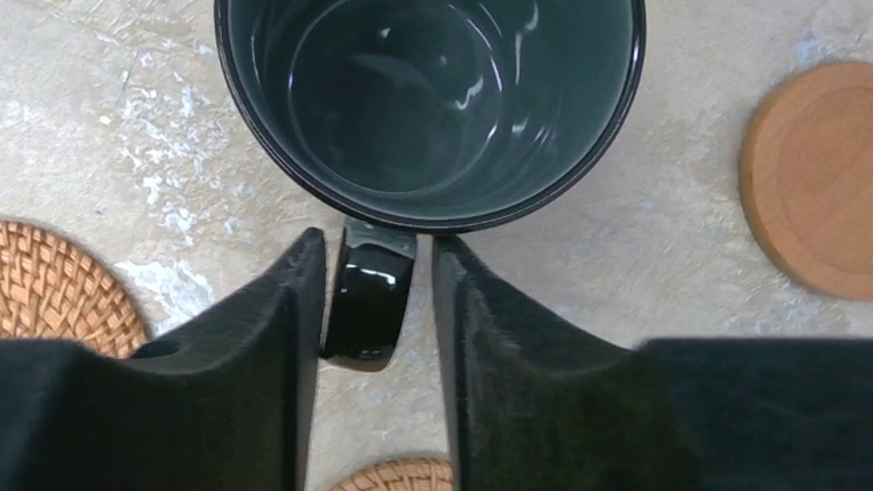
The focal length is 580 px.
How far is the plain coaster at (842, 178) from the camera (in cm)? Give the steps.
Real size: about 8.7 cm
Edges: (838, 62), (838, 296)
Size in pixels = 296 - 62 = 234 px
Depth = focal length * real size / size in pixels = 580 * 8.7 / 234 = 21.6 cm
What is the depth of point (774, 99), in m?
0.21
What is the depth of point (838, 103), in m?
0.21
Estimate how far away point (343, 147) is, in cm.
18.5
